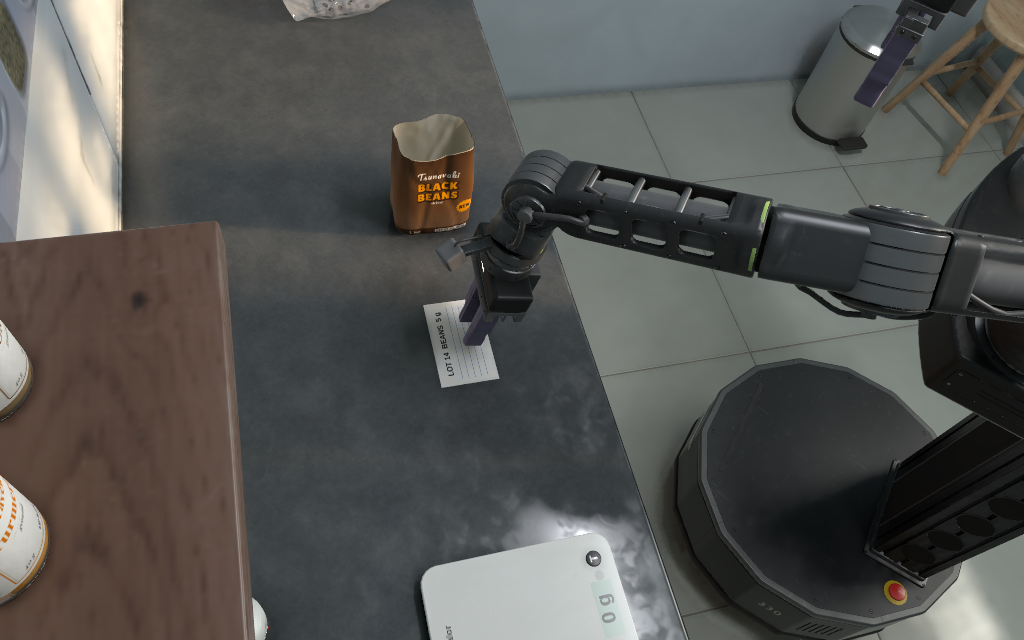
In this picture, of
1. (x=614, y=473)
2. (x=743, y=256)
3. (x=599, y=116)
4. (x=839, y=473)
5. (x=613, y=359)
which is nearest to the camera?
(x=743, y=256)

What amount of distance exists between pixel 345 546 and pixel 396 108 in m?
0.702

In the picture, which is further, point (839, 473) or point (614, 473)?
point (839, 473)

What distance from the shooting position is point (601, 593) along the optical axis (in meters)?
0.872

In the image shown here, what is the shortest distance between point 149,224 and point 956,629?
1.863m

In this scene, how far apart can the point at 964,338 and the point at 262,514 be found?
2.873ft

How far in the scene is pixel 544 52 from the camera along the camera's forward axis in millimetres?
2390

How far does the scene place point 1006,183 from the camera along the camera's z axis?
1147 millimetres

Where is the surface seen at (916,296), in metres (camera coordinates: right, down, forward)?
(0.362, -0.021, 0.703)

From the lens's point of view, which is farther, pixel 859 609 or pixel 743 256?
pixel 859 609

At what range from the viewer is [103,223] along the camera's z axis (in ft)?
3.236

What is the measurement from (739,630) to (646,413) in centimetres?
53.8

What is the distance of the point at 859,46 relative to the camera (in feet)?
7.613

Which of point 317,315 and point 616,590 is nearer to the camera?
point 616,590

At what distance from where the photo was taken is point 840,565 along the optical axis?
5.141 feet

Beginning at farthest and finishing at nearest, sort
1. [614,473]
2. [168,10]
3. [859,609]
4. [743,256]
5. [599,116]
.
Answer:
1. [599,116]
2. [859,609]
3. [168,10]
4. [614,473]
5. [743,256]

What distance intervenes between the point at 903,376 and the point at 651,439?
765 millimetres

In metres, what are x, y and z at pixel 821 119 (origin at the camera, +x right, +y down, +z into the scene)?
(1.004, -0.650, 2.549)

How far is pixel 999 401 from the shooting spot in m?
0.981

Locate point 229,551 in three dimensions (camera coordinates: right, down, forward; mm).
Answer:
(-113, 93, 314)

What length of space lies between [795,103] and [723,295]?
2.873 feet

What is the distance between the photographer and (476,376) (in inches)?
39.96

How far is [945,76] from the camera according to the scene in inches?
113.89
